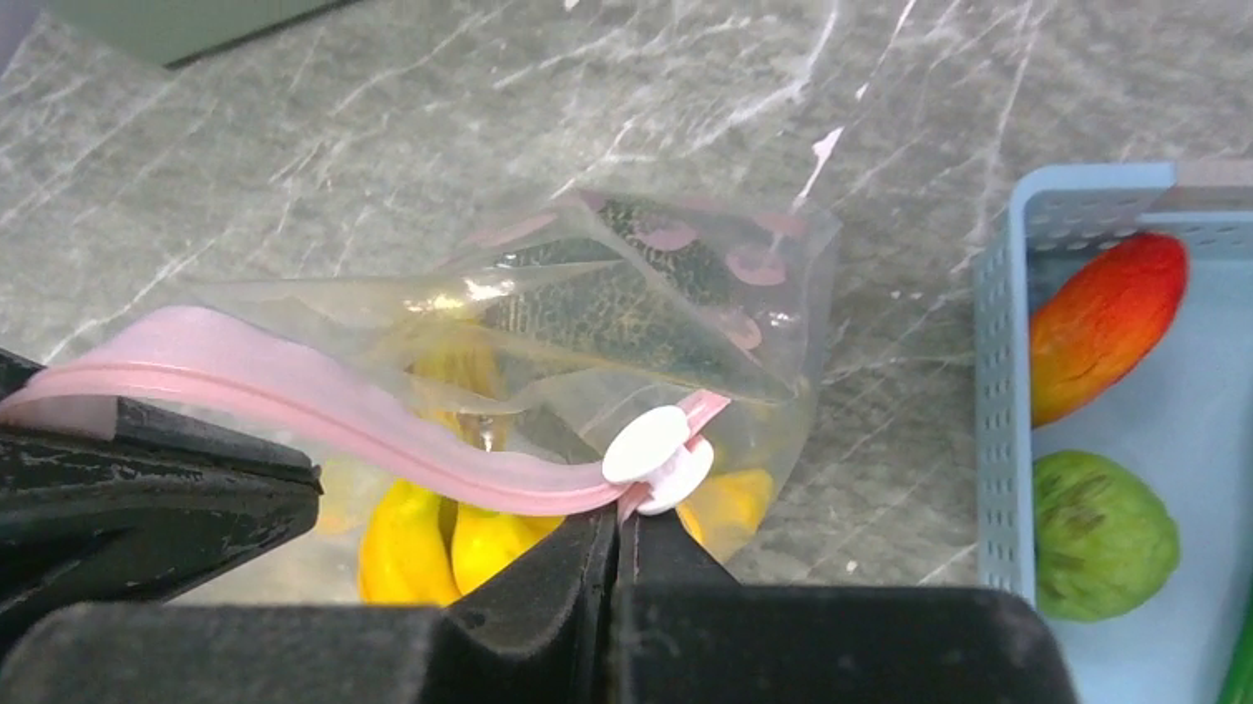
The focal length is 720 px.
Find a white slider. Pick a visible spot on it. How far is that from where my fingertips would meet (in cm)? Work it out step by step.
Where the fingertips would meet: at (630, 486), depth ≈ 14.9 cm
White slider: at (653, 455), depth ≈ 11.9 cm
Ahead = object depth - fingertip depth = 11.9 - 14.9 = -3.0 cm
Right of the fingertips ≈ 0.5 cm
Down from the fingertips ≈ -0.9 cm
Total distance = √(ahead² + right² + down²) = √((-3.0)² + 0.5² + (-0.9)²) = 3.2 cm
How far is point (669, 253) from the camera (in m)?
0.392
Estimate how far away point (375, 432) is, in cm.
11.1
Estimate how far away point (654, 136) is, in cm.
41.1
